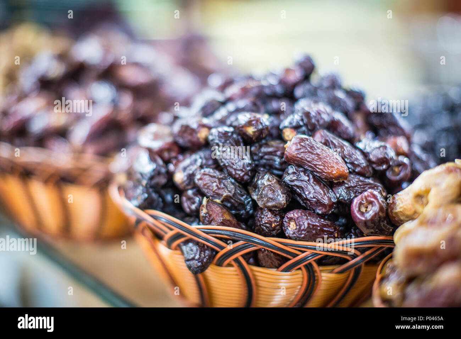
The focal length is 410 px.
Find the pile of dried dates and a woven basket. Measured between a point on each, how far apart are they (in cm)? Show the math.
Pile of dried dates: pixel (275, 162), depth: about 25.9 cm
Woven basket: pixel (253, 278), depth: about 24.3 cm
Difference across the image: about 7.1 cm
Depth difference = 25.9 - 24.3 = 1.6 cm
Straight-line distance = sqrt(difference across the image^2 + depth difference^2) = sqrt(7.1^2 + 1.6^2) = 7.3 cm
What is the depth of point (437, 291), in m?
0.173
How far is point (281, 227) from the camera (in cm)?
23.9
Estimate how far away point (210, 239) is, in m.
0.229
